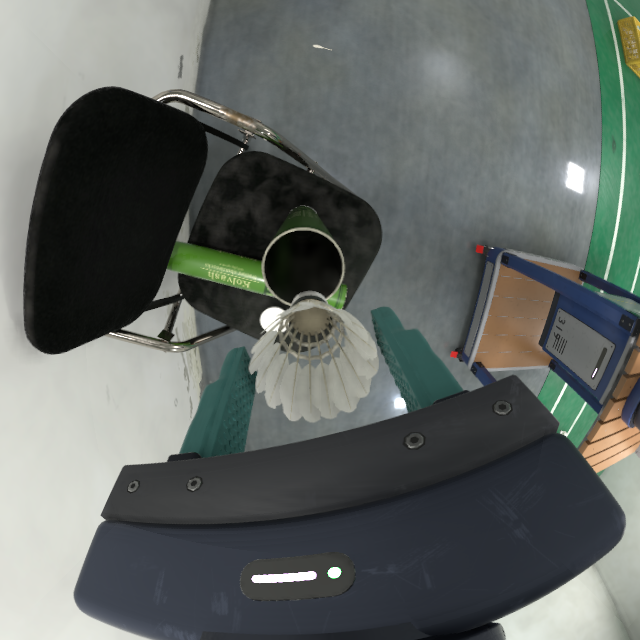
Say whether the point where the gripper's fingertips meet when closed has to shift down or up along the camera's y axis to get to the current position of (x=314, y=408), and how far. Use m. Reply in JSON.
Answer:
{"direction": "down", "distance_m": 0.033}

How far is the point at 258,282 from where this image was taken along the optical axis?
0.61m

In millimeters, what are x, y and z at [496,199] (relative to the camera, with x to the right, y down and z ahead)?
(755, -515, 1051)

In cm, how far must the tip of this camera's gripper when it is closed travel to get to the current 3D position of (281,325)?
2.4

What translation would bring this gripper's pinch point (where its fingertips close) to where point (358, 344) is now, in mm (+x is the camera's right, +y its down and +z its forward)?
(24, 0, -4)

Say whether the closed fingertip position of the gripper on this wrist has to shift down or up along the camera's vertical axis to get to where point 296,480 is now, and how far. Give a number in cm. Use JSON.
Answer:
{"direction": "down", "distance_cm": 2.0}

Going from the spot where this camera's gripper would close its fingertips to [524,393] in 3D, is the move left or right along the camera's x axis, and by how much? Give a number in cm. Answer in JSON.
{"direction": "right", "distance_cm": 5.0}

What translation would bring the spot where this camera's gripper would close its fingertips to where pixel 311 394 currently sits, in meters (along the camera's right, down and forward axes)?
(0.000, 0.027, 0.004)

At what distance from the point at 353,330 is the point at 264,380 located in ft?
0.17

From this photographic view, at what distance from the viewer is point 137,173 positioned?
0.32m

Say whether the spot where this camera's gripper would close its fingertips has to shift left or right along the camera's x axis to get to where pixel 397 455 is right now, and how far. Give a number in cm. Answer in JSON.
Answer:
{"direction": "right", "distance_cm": 2.0}

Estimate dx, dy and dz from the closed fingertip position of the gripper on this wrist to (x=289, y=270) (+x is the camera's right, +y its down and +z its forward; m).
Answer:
(-0.032, -0.072, 0.199)

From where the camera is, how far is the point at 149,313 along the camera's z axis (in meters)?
0.78

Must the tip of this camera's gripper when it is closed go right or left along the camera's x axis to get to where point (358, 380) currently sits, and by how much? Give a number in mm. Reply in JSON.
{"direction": "right", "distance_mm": 24}

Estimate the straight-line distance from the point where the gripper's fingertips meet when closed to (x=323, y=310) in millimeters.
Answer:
39

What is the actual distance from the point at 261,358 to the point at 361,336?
50mm

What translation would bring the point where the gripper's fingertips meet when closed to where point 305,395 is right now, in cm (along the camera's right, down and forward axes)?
(-0.3, 2.8, 0.3)

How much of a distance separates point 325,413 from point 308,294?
0.08m

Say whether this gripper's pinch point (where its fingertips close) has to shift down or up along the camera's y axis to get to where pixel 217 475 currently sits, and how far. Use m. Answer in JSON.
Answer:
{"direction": "down", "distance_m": 0.023}

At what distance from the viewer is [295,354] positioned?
0.17m
